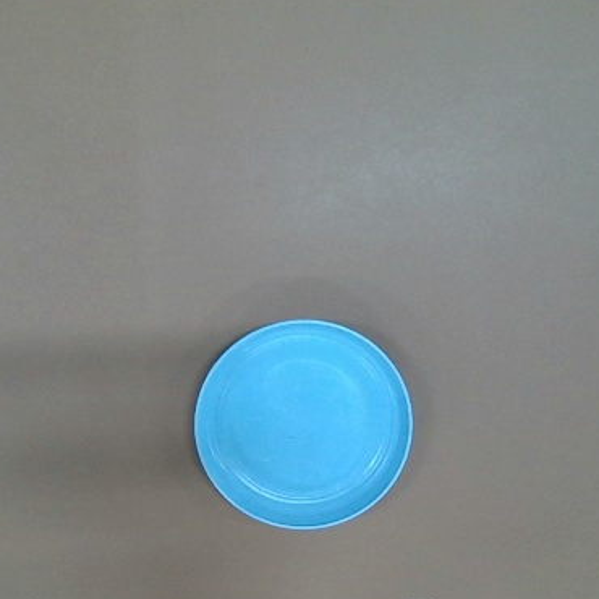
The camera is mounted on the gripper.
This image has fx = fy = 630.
How far into the scene is the blue plate at x=303, y=423, counting from the camera?
[A] 40.9 centimeters [B] 58.5 centimeters
[B] 58.5 centimeters

Looking at the blue plate at x=303, y=423, how wide is it?
[A] 19.7 centimeters [B] 39.1 centimeters [C] 10.0 centimeters [D] 5.0 centimeters
[A] 19.7 centimeters

